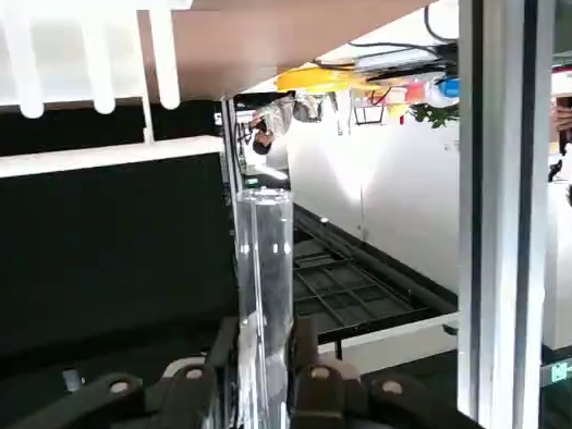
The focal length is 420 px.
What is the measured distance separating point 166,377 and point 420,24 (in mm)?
455

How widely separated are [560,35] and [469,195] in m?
0.155

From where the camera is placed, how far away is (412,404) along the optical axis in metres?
0.096

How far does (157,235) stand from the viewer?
1402mm

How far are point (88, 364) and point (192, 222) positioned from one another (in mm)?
572

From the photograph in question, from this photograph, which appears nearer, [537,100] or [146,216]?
[537,100]

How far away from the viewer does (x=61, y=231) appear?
52.13 inches

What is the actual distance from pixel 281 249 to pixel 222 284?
138.3 centimetres

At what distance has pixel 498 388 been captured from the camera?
0.930 ft

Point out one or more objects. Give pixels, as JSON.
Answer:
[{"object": "clear tube", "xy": [265, 296]}]

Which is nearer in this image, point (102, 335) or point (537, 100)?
point (537, 100)

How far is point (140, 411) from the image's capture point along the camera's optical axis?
0.337 ft

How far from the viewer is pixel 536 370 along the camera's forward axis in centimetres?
28.5

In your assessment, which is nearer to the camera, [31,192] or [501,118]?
[501,118]

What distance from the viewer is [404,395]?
99 millimetres

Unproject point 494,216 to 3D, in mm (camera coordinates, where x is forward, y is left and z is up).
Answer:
(260, -129, -1)

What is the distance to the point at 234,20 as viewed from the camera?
0.350 meters

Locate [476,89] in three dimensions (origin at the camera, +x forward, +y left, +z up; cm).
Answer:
(25.7, -11.8, 7.7)
